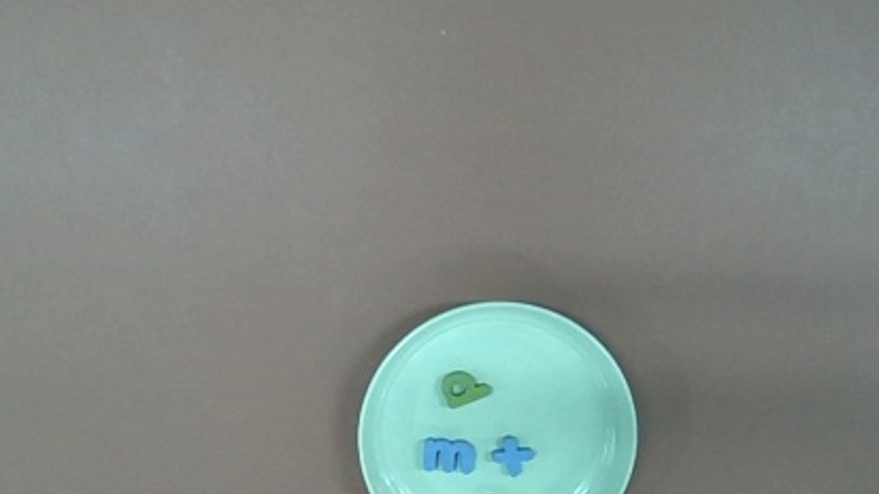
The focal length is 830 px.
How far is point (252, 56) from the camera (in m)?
0.58
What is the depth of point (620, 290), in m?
0.60
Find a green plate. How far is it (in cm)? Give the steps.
Position in the image: (501, 435)
Edges: (358, 436), (637, 436)
Size in pixels = 637 − 358 = 279 px
Physical size ≈ 20.0 cm
Depth = focal length × physical size ÷ size in pixels = 830 × 20.0 ÷ 279 = 59.5 cm
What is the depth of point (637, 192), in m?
0.59
